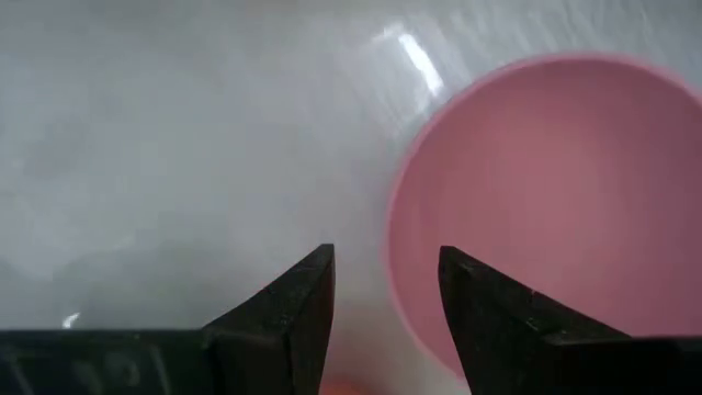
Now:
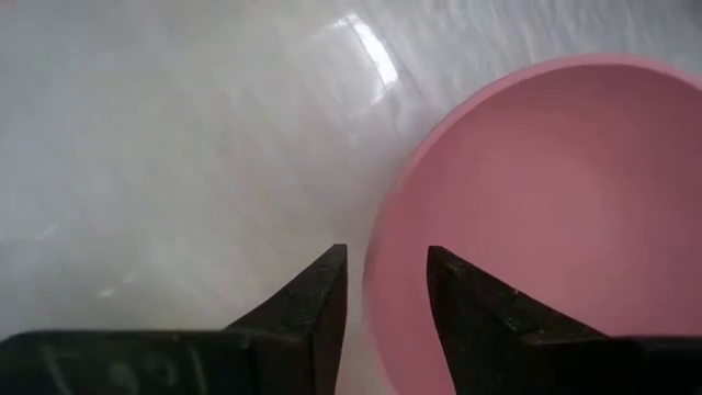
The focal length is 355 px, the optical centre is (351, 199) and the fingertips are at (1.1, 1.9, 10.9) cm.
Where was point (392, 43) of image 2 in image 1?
[435, 51]
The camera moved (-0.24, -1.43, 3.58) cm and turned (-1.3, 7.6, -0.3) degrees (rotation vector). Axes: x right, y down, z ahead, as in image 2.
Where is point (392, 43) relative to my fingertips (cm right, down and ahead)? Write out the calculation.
In image 1: (435, 51)
Lens distortion: small
With the camera's turn undone = (435, 51) rotated by (1.3, -7.6, 0.3) degrees = (388, 45)
Shift in x = 388 − 392 = -4 px, too small to triangulate
Depth by eye ≈ 18.3 cm
Right of the camera = (x − centre x) × depth ÷ focal length = (392 − 351) × 18.3 ÷ 355 = 2.1 cm
Down from the camera = (y − centre y) × depth ÷ focal length = (43 − 199) × 18.3 ÷ 355 = -8.0 cm
Offset = (right, down, depth) − fingertips = (2.1, -8.0, 18.3) − (1.1, 1.9, 10.9) = (1.0, -9.9, 7.4) cm
Is that point where the fingertips would close? no
